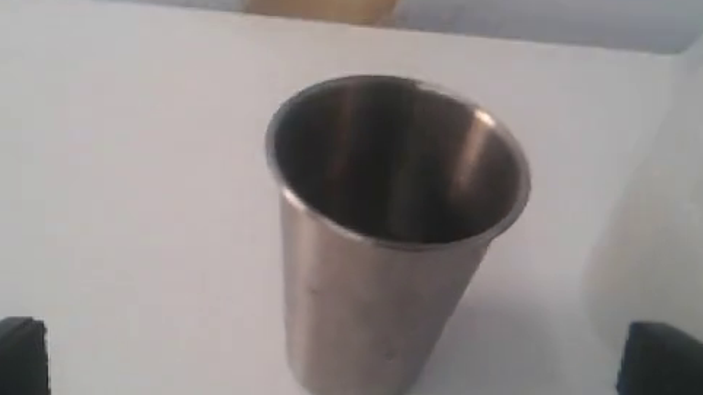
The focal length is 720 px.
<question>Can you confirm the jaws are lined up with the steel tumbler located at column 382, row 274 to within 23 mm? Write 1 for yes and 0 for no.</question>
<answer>0</answer>
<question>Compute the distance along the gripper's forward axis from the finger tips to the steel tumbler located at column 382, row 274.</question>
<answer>8.9 cm</answer>
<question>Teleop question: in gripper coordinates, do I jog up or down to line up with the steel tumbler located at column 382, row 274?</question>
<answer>down</answer>
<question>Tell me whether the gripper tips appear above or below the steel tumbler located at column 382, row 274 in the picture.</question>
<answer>below</answer>
